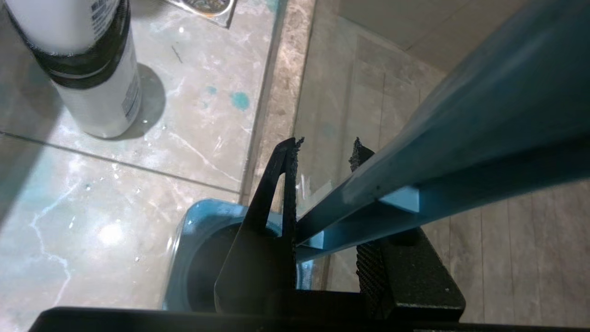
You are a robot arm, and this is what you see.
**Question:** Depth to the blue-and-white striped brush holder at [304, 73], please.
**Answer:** I can't tell, because I don't see any blue-and-white striped brush holder.

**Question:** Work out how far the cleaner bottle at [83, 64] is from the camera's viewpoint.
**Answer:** It's roughly 22.4cm from the lens.

